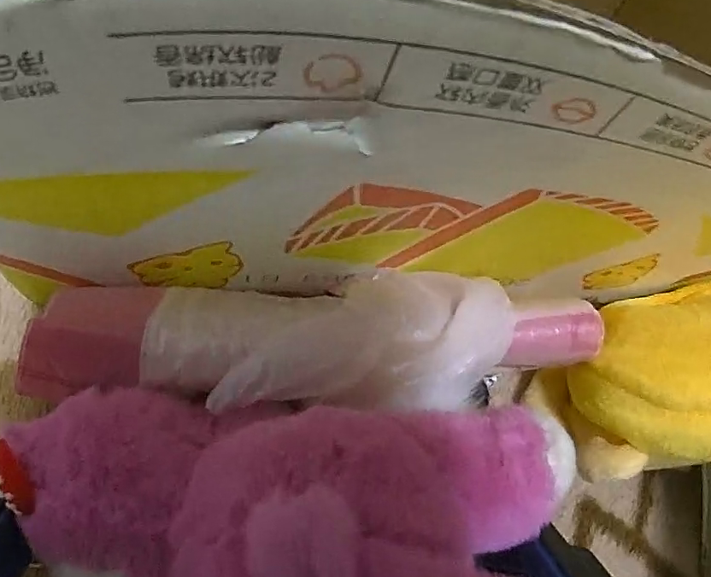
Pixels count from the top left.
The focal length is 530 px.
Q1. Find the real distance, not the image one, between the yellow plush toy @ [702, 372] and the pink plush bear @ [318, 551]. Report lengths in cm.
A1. 10.3 cm.

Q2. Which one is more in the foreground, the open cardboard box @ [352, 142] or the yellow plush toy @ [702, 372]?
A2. The open cardboard box.

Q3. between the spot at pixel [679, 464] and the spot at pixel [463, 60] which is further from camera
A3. The spot at pixel [679, 464].

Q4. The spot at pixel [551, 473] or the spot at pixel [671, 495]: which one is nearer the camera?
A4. The spot at pixel [551, 473].

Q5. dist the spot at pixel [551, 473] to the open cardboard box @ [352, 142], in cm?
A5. 6.6 cm.

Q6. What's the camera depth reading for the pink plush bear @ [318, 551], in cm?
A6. 6.7 cm.

